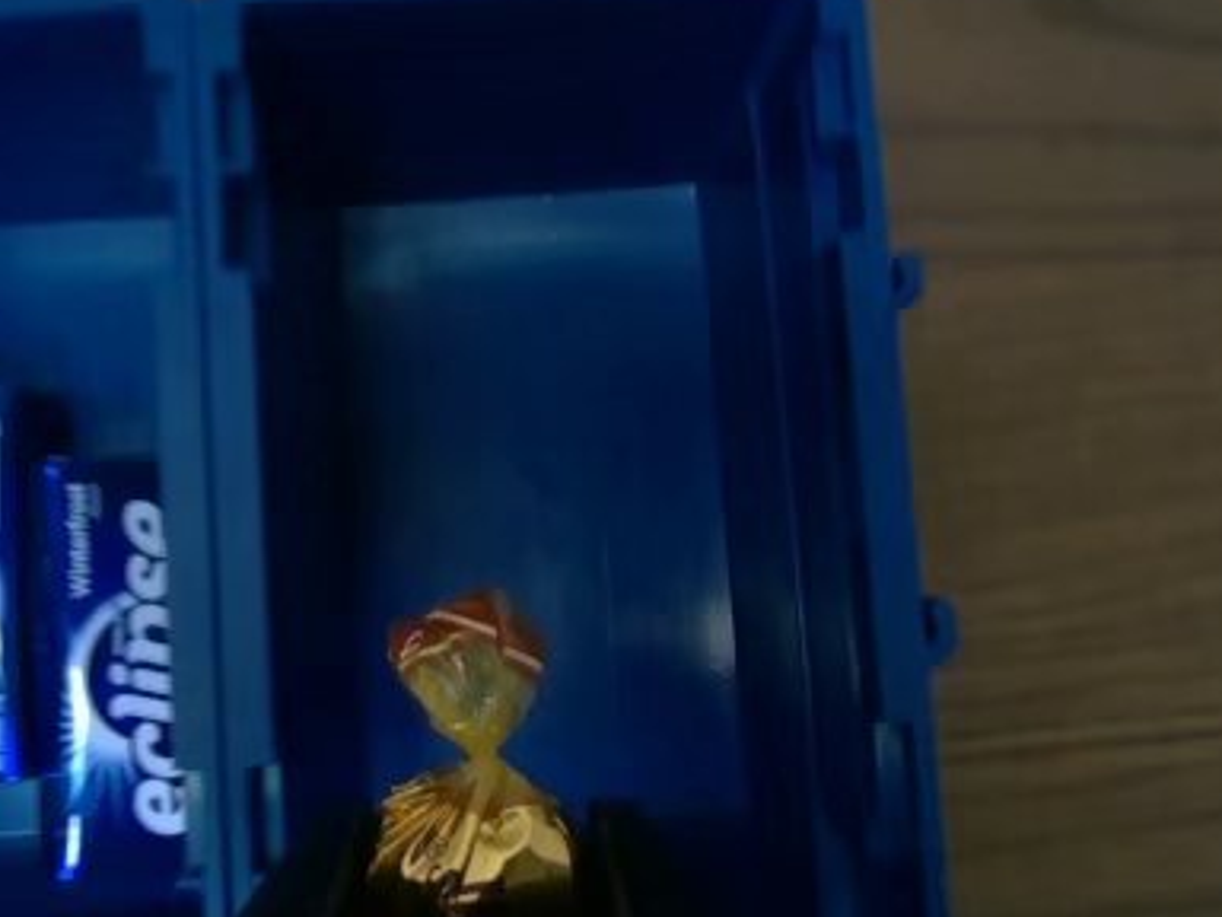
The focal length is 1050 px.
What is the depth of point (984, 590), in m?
0.23
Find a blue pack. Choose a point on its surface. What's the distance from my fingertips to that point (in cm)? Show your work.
Where the fingertips would meet: at (503, 805), depth ≈ 9.9 cm
Blue pack: at (106, 660), depth ≈ 19.0 cm
Ahead = object depth - fingertip depth = 19.0 - 9.9 = 9.1 cm
Right of the fingertips ≈ -7.2 cm
Down from the fingertips ≈ 0.2 cm
Distance = sqrt(ahead^2 + right^2 + down^2) = sqrt(9.1^2 + (-7.2)^2 + 0.2^2) = 11.6 cm
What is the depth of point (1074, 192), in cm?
24.0
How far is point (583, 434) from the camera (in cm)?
22.8
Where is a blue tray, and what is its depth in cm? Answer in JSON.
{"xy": [412, 234], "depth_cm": 23.1}
